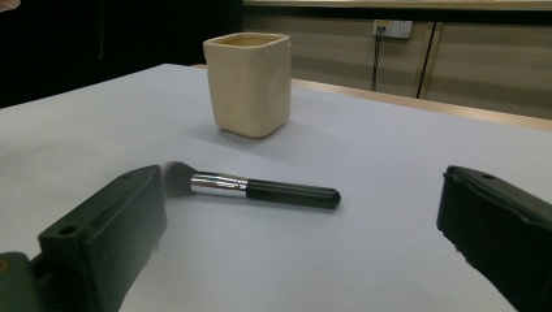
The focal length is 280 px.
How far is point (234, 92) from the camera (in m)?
0.319
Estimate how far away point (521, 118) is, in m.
0.421
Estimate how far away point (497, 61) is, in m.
1.194
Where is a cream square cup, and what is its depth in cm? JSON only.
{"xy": [248, 56], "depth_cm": 29.0}
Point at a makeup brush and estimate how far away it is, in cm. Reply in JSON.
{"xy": [186, 181], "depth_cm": 25.5}
